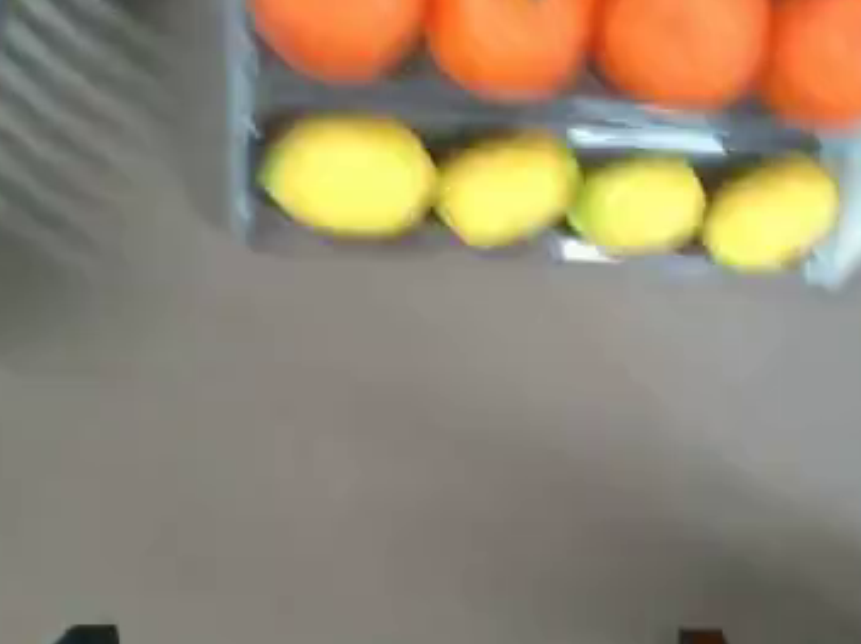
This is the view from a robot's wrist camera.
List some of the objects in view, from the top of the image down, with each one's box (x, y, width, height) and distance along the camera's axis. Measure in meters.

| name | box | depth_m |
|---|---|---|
| yellow lemon | [260, 114, 175, 124] | 0.467 |
| yellow lemon | [438, 131, 141, 117] | 0.491 |
| yellow lemon | [703, 156, 139, 116] | 0.524 |
| yellow lemon | [569, 156, 136, 99] | 0.508 |

